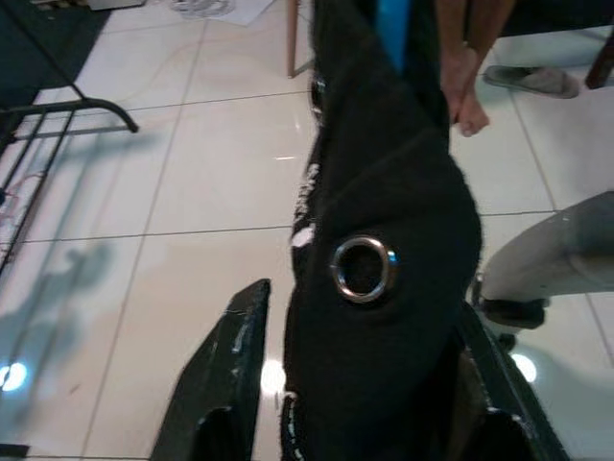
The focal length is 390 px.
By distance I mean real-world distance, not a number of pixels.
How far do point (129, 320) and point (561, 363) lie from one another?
3.063 feet

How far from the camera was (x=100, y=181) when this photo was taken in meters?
1.139

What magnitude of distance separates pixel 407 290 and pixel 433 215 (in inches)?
0.55

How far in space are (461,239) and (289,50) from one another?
132.8 cm

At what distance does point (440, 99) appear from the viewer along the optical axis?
10.0cm

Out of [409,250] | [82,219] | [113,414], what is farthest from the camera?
[82,219]

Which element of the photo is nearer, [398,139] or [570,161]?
[398,139]

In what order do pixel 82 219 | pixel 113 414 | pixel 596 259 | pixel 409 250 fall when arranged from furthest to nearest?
pixel 82 219 → pixel 113 414 → pixel 596 259 → pixel 409 250

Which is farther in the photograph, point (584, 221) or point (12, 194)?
point (12, 194)

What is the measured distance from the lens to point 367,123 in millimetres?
79

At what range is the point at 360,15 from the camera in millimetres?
86

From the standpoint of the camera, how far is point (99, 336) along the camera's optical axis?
0.897 m

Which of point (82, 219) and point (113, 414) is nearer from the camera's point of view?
point (113, 414)

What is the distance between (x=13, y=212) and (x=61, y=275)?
285mm

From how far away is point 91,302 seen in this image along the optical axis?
944 mm

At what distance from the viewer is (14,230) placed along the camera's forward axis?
1063 millimetres

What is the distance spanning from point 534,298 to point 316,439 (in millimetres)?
513

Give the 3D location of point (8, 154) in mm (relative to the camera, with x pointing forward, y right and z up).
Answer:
(1230, -955, 236)

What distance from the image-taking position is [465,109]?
3.674 feet

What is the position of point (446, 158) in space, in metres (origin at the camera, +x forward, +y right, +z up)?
(0.070, 0.025, 0.013)

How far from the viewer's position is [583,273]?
38.5 cm

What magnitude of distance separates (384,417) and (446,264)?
0.031 m

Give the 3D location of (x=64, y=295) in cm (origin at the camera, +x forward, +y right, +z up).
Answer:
(96.2, -60.6, -16.9)
